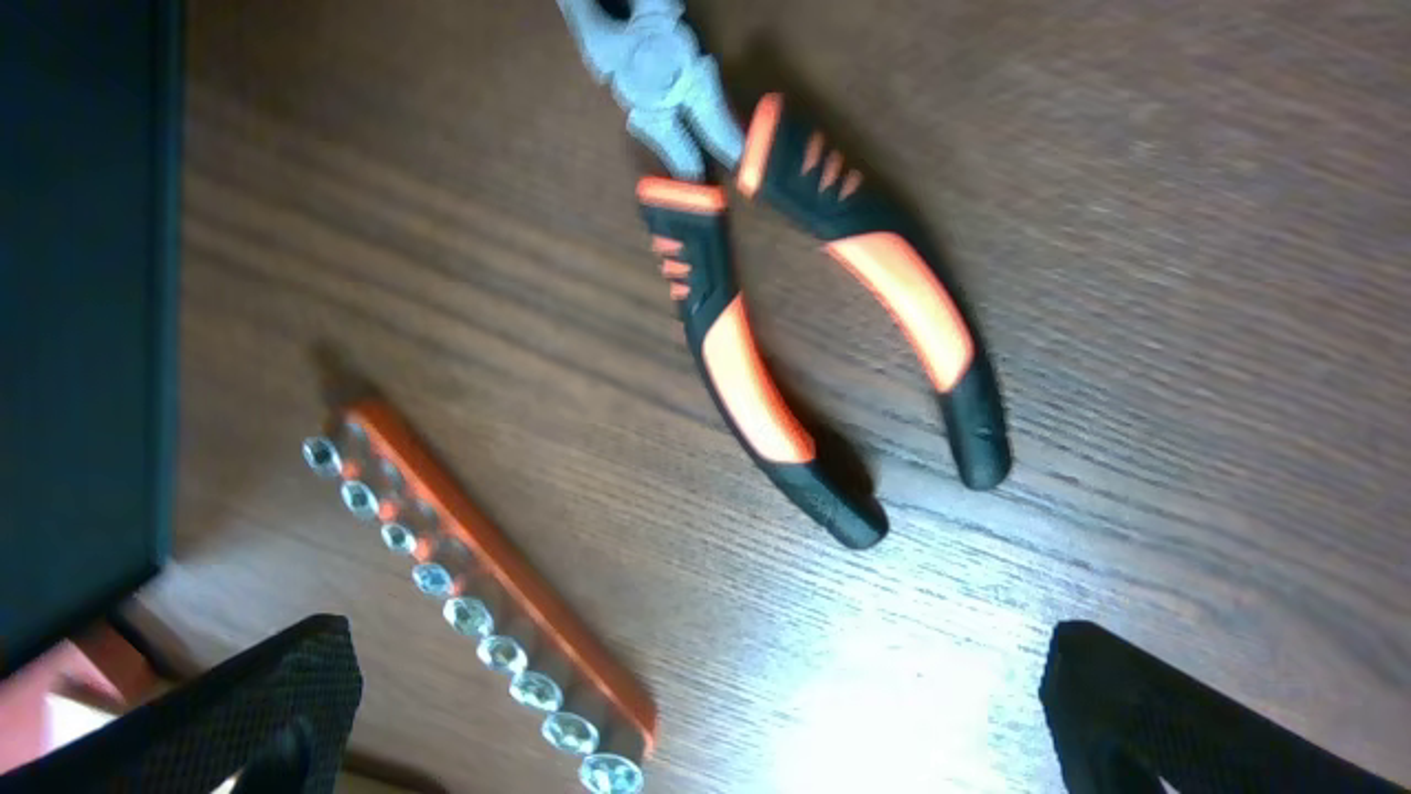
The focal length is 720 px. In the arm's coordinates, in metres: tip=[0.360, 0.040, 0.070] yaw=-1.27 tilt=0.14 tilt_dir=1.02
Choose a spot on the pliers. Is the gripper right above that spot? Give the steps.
Pliers: pixel (757, 384)
Spot straight below the gripper: (731, 436)
Offset right in the image ≈ 0.006 m
Offset up in the image ≈ 0.018 m
Image right, in the arm's axes = (cos(yaw), sin(yaw)) = (cos(-1.27), sin(-1.27)) = (0.296, -0.955)
Image up, in the arm's axes = (-sin(yaw), cos(yaw)) = (0.955, 0.296)
Move = offset right × image right + offset up × image up = 0.006 × (0.296, -0.955) + 0.018 × (0.955, 0.296) = (0.019, 0.000) m
New position = tip + move = (0.360, 0.040) + (0.019, 0.000) = (0.379, 0.040) m
Length of the move = √(0.019² + 0.000²) = 0.019 m
Lined up (within 0.02 m)? 0.019 < 0.02, so yes
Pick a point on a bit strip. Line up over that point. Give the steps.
Bit strip: pixel (475, 618)
Spot straight below the gripper: (731, 436)
Offset right in the image ≈ -0.061 m
Offset up in the image ≈ -0.044 m
Image right, in the arm's axes = (cos(yaw), sin(yaw)) = (cos(-1.27), sin(-1.27)) = (0.296, -0.955)
Image up, in the arm's axes = (-sin(yaw), cos(yaw)) = (0.955, 0.296)
Move = offset right × image right + offset up × image up = -0.061 × (0.296, -0.955) + (-0.044) × (0.955, 0.296) = (-0.060, 0.045) m
New position = tip + move = (0.360, 0.040) + (-0.060, 0.045) = (0.300, 0.085) m
Length of the move = √((-0.060)² + 0.045²) = 0.075 m
Lined up before the move (within 0.02 m)? 0.075 ≥ 0.02, so no
